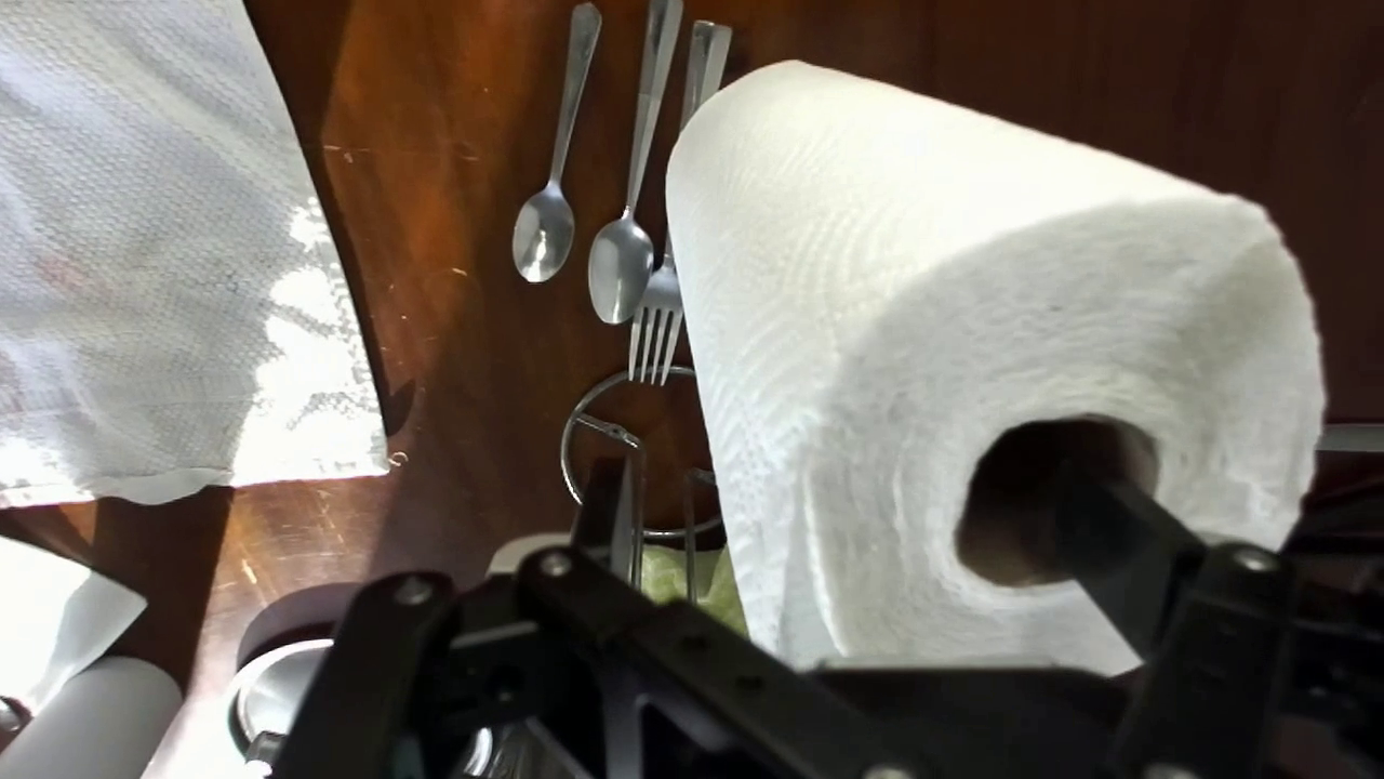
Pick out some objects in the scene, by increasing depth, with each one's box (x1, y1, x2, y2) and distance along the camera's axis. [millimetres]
- metal spoon: [511, 2, 601, 283]; 403 mm
- metal spoon: [588, 0, 682, 325]; 408 mm
- white paper towel sheet: [0, 0, 386, 506]; 417 mm
- metal fork: [628, 21, 732, 385]; 433 mm
- round metal container: [228, 638, 494, 777]; 555 mm

